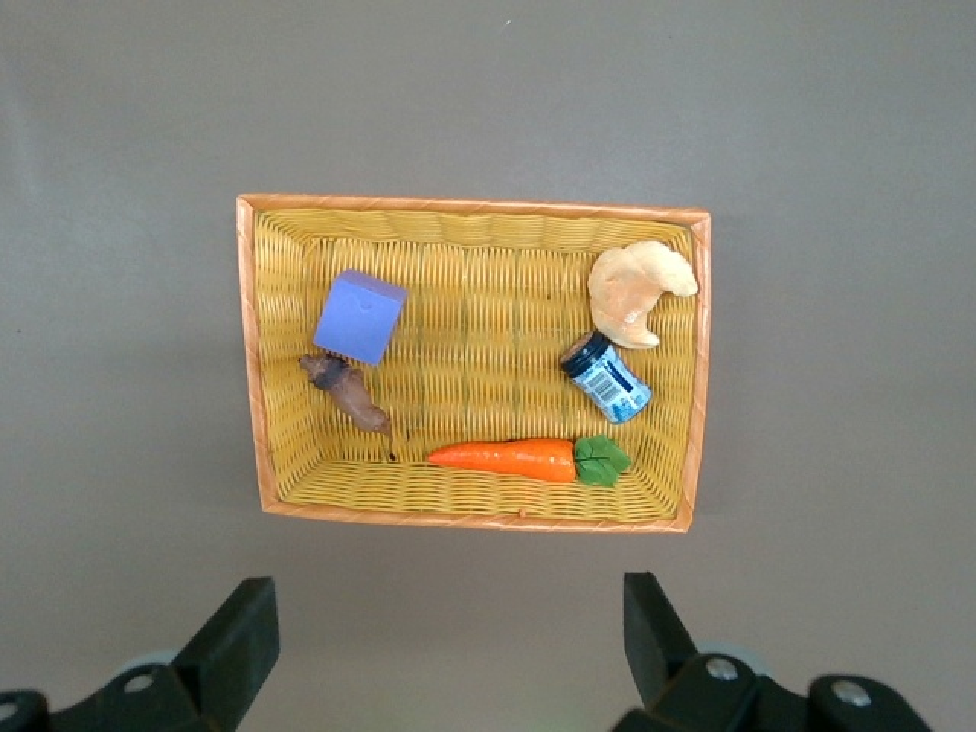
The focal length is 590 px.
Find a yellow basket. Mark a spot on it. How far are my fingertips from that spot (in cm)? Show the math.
Where the fingertips would meet: at (452, 583), depth: about 16.4 cm
Yellow basket: at (493, 270), depth: about 54.8 cm
Ahead = object depth - fingertip depth = 54.8 - 16.4 = 38.4 cm
Right of the fingertips: about 1.3 cm
Down from the fingertips: about -15.0 cm
Distance = sqrt(ahead^2 + right^2 + down^2) = sqrt(38.4^2 + 1.3^2 + (-15.0)^2) = 41.2 cm
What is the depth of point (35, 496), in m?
0.601
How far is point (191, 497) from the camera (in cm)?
59.8
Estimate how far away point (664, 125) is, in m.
0.526
